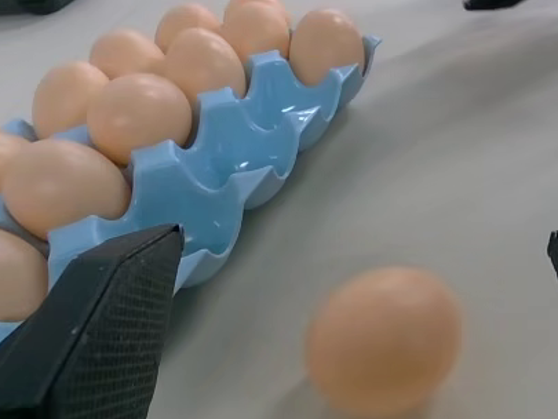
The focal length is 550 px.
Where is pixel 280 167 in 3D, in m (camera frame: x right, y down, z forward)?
(0.001, -0.018, 0.234)

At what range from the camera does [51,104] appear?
0.839ft

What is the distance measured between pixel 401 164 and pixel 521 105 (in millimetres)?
81

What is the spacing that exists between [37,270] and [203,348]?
0.209 ft

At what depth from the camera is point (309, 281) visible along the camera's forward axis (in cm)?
21.7

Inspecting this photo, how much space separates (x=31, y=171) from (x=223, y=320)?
8.9 cm

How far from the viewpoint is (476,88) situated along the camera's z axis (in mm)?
304

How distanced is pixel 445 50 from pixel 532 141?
0.372 ft

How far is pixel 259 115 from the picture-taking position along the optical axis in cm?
25.2

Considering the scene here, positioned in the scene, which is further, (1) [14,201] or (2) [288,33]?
(2) [288,33]

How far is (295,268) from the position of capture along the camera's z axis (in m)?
0.224

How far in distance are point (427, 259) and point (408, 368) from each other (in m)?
0.075

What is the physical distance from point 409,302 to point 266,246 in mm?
100

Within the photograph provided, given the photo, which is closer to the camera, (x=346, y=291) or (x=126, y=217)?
(x=346, y=291)

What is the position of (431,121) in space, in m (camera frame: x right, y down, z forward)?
(0.082, -0.047, 0.287)

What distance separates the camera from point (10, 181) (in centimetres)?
20.8

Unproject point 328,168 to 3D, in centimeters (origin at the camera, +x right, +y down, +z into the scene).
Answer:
(2.5, -2.0, 27.3)

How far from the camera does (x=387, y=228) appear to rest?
23.2cm

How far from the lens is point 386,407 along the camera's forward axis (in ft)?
0.495

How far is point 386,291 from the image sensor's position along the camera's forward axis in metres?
0.150

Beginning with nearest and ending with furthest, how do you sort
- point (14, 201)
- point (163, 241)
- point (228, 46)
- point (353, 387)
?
1. point (163, 241)
2. point (353, 387)
3. point (14, 201)
4. point (228, 46)

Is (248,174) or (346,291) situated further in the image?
(248,174)

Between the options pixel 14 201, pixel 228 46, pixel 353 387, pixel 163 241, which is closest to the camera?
pixel 163 241
